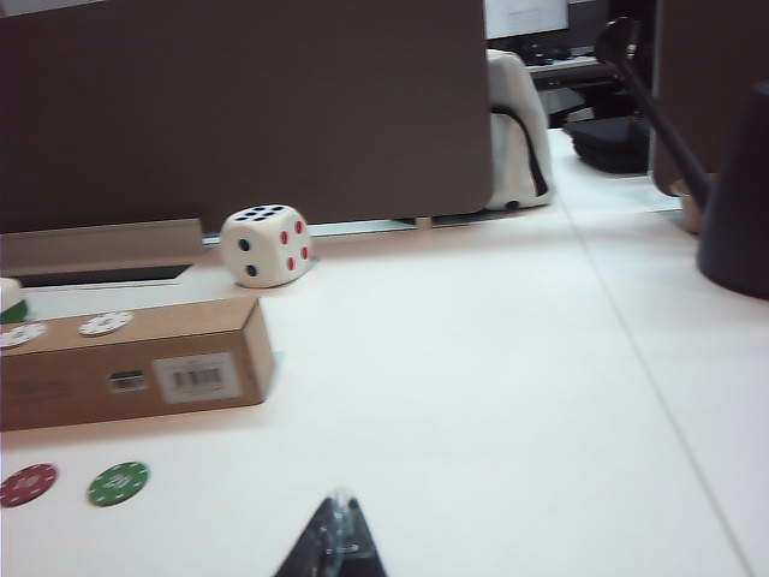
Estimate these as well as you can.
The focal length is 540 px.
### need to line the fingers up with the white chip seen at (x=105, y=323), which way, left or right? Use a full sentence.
Measured against the claw, the white chip seen at (x=105, y=323) lies left.

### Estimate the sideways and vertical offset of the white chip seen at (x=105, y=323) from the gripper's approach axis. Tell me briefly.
Move the gripper 22.8 cm left and 17.5 cm down.

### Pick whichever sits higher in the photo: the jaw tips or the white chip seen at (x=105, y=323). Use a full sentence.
In the photo, the white chip seen at (x=105, y=323) appears higher than the jaw tips.

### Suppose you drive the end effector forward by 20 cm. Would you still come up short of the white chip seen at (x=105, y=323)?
Yes.

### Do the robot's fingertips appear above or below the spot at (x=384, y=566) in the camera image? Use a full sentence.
The robot's fingertips appear above the spot at (x=384, y=566) in the camera image.

